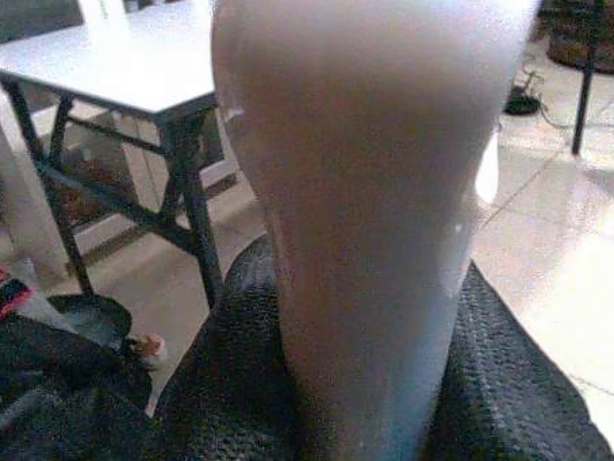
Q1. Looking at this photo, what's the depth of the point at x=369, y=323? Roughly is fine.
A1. 2 inches

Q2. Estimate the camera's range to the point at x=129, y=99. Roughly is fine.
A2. 24 inches

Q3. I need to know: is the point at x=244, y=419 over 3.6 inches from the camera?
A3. no

